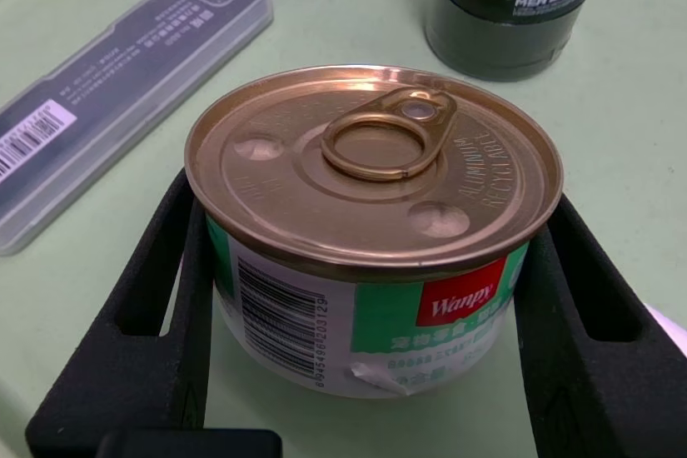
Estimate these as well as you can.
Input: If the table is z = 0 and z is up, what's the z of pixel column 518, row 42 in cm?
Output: Its height is 2.1 centimeters.
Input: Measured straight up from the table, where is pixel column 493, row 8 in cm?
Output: Its height is 3.3 centimeters.
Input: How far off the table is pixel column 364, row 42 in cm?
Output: It's 0.0 centimeters up.
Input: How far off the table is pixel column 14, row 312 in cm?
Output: Its height is 0.0 centimeters.
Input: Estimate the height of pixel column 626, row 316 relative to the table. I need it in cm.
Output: It's 5.6 centimeters up.
